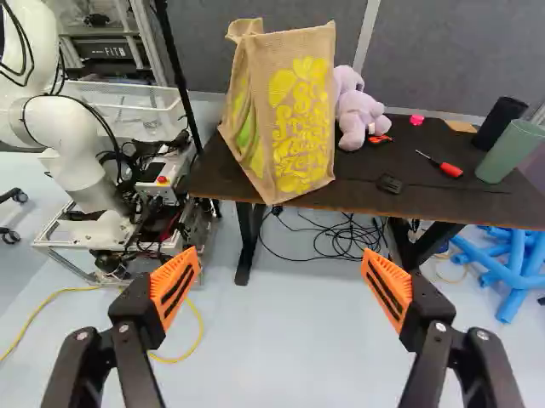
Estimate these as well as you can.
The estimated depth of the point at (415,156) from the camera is 67.1 cm.
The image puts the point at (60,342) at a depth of 80.4 cm.
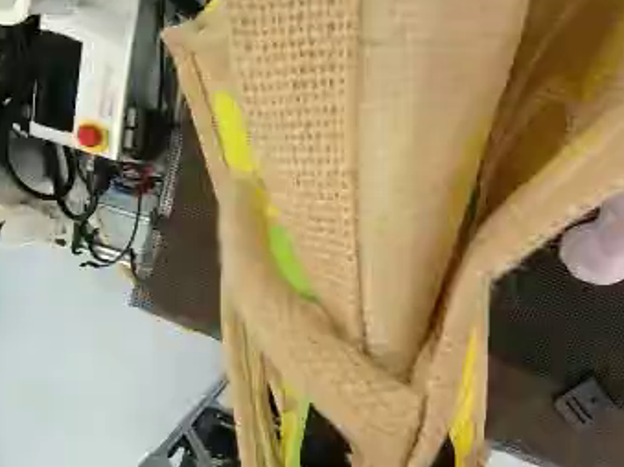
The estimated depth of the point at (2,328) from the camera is 135.3 cm.
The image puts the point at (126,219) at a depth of 116.6 cm.
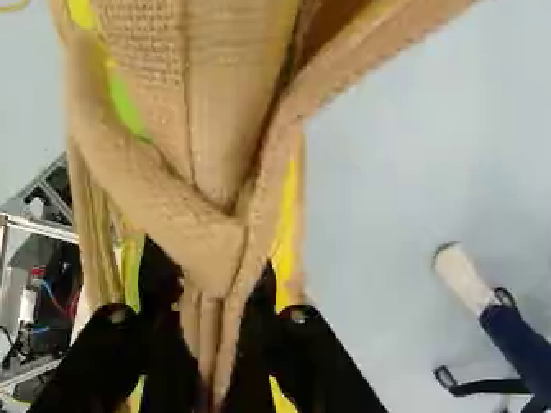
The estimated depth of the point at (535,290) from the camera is 156.4 cm.
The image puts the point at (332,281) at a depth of 144.6 cm.
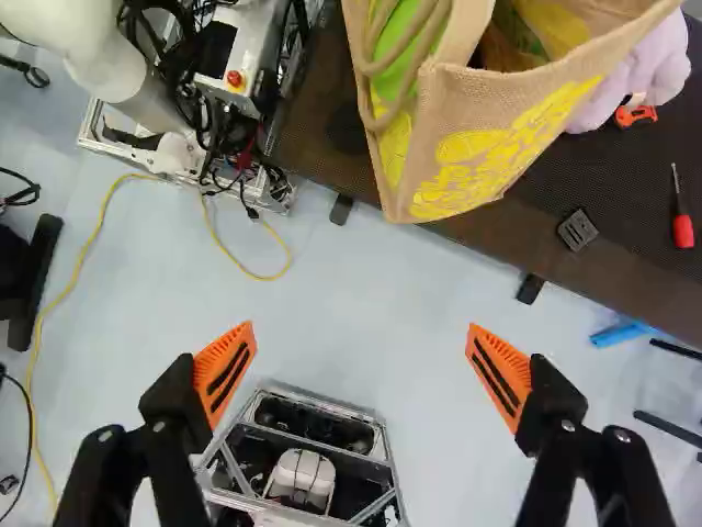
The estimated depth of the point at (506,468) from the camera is 114.7 cm.
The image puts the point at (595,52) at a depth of 15.0 cm.
